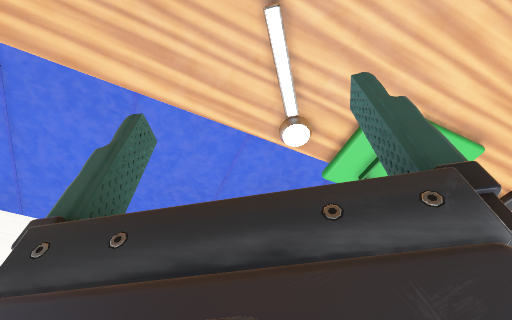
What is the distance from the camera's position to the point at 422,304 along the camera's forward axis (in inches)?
1.68

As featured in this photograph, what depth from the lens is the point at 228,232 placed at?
61mm

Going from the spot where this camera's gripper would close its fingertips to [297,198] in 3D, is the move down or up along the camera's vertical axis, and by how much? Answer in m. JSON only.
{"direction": "down", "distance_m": 0.036}

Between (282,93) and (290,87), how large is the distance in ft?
0.039

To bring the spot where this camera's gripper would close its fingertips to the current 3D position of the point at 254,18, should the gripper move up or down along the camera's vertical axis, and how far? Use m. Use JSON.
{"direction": "up", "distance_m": 0.118}

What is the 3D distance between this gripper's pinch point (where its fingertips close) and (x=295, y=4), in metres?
0.183

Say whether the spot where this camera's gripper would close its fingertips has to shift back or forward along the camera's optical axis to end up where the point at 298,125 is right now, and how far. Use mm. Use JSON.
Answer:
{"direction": "forward", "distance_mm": 198}

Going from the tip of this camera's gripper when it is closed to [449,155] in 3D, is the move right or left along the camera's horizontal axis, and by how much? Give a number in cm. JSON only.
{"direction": "right", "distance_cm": 6.4}

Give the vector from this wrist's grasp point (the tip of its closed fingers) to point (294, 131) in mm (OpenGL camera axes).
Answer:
(55, 10, -205)

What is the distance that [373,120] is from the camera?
0.375 ft

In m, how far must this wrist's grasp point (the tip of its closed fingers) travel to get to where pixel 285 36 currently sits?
0.175

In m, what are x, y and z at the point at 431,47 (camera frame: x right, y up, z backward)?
(0.193, 0.124, -0.301)

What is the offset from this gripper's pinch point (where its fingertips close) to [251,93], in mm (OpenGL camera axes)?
(0, 54, -185)

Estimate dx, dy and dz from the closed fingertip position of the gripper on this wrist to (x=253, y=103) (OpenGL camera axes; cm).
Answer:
(0.2, 4.4, -19.4)

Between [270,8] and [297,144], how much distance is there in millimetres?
167

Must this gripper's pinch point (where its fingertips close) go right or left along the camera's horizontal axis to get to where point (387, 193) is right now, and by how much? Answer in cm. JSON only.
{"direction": "right", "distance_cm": 3.4}

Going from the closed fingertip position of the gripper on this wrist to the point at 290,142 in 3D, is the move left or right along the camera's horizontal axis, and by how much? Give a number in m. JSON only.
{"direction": "right", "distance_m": 0.051}

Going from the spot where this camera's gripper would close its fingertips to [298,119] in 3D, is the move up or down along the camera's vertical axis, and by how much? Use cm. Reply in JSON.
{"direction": "up", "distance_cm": 2.4}

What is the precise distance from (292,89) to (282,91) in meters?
0.012

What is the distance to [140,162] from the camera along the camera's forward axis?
138 mm
